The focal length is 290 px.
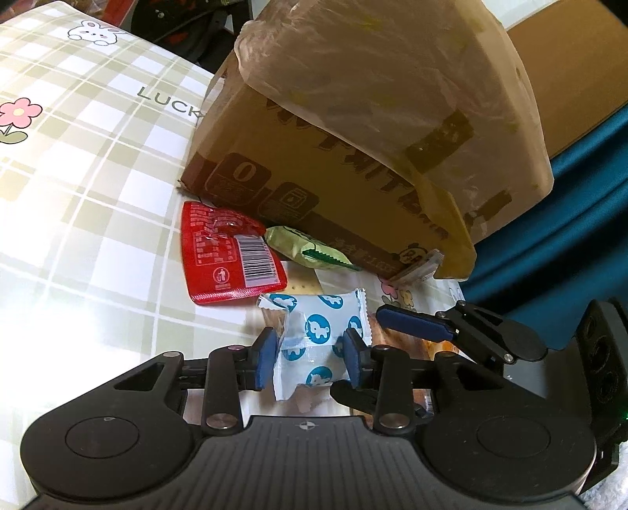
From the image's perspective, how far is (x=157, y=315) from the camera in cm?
15.0

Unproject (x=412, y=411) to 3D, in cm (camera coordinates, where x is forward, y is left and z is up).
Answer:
(6.5, -2.5, -3.6)

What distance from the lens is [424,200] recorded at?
202 mm

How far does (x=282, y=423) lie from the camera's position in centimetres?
6.1

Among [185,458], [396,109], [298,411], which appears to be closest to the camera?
[185,458]

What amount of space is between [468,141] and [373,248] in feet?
0.47

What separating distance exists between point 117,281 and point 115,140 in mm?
120

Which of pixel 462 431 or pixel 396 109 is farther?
pixel 396 109

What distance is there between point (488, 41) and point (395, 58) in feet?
0.21

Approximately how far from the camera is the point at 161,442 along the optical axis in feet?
0.16

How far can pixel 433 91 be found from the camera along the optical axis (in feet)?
0.49

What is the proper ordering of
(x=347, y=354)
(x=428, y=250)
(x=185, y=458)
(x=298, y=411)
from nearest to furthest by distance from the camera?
1. (x=185, y=458)
2. (x=347, y=354)
3. (x=298, y=411)
4. (x=428, y=250)

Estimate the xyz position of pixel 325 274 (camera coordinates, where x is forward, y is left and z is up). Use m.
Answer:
(0.275, -0.012, -0.007)

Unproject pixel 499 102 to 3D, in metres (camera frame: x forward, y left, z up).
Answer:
(0.149, -0.128, 0.112)

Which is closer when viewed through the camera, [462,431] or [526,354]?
[462,431]

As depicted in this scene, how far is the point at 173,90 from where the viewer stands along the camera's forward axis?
0.25m

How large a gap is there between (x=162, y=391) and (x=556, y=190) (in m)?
0.84

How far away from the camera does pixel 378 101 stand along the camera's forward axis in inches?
6.09

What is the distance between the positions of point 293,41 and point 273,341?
15.3 centimetres

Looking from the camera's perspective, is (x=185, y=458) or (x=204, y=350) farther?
(x=204, y=350)

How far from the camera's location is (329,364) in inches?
5.89

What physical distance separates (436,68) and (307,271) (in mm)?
185

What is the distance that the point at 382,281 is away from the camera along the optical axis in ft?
1.13
